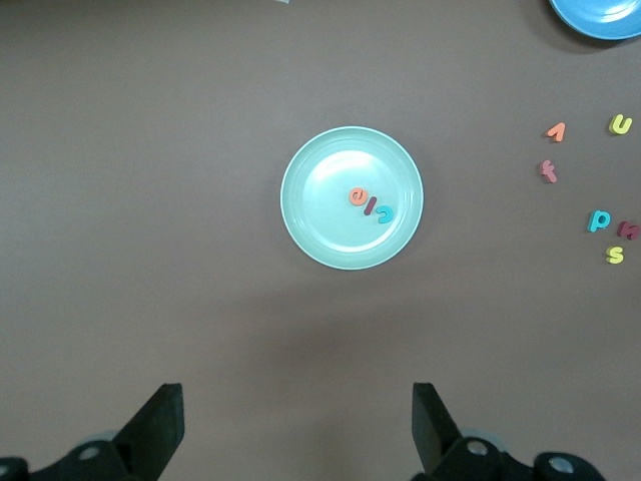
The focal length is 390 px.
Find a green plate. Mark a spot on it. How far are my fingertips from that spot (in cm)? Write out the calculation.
Where the fingertips would meet: pixel (299, 391), depth ≈ 16.4 cm
Green plate: pixel (331, 225), depth ≈ 55.9 cm
Forward = object depth − fingertip depth = 55.9 − 16.4 = 39.5 cm
Right of the fingertips ≈ 2.1 cm
Down from the fingertips ≈ -9.0 cm
Straight-line distance = √(forward² + right² + down²) = √(39.5² + 2.1² + (-9.0)²) = 40.6 cm
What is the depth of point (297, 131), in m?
0.549
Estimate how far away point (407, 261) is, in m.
0.572
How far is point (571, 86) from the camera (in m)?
0.539
